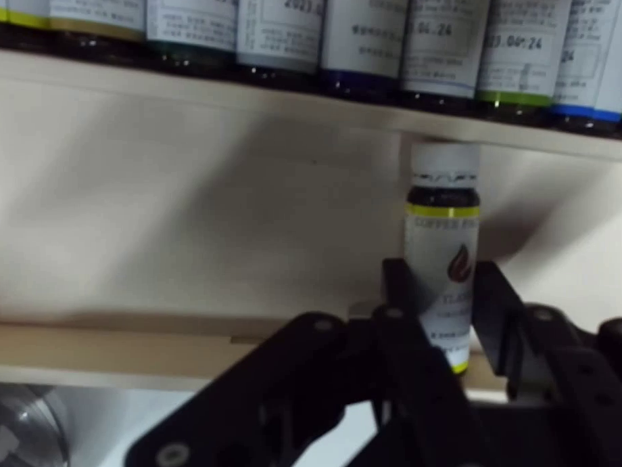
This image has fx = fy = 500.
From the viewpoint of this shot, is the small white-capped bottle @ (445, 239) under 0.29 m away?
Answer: yes
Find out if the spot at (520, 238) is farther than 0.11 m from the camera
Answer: yes
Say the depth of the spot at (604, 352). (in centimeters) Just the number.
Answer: 11.4
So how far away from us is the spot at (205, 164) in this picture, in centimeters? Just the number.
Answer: 16.2
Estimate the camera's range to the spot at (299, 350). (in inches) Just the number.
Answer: 4.3
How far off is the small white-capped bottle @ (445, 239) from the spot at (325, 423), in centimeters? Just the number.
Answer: 6.5
